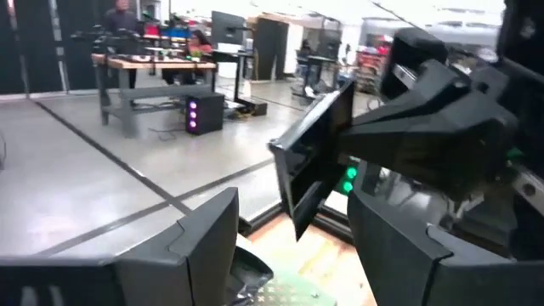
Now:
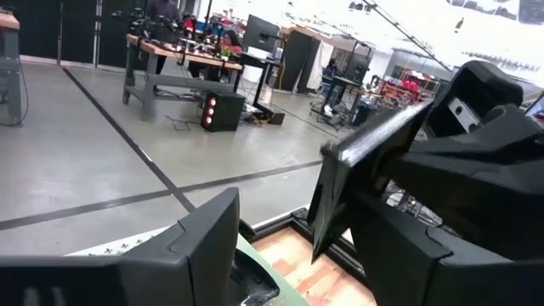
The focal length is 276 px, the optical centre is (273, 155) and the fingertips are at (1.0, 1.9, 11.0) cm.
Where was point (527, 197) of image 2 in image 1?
[461, 132]
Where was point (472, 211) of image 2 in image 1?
[422, 160]
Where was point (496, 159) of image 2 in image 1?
[428, 110]
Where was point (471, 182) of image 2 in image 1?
[409, 136]
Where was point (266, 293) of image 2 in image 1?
[258, 278]
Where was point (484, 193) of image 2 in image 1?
[424, 142]
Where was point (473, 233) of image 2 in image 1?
[431, 178]
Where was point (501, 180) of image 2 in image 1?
[432, 127]
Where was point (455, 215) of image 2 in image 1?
[411, 167]
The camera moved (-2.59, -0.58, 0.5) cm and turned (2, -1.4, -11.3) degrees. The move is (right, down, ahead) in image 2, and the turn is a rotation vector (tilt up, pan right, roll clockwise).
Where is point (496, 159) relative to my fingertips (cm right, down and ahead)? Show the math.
In image 1: (428, 110)
Lens distortion: small
With the camera's turn undone = (428, 110) rotated by (-2, 1.4, 11.3) degrees = (441, 151)
Parallax in x = 441 - 496 = -55 px
Pixels from centre = 441 - 273 = 168 px
Depth = (focal length × move right - pixels from centre × move ahead) / parallax = (276 × (-2.59) - 168 × 0.5) / (-55) = (-714.84 - 84) / (-55) = -798.84 / (-55) = 14.5 cm
Right of the camera ≈ 11.9 cm
Down from the camera ≈ 0.2 cm
From the fingertips = (right, down, depth) - fingertips = (11.9, 0.2, 14.5) - (1.0, 1.9, 11.0) = (10.9, -1.7, 3.5) cm
Is that point where the fingertips would close? no
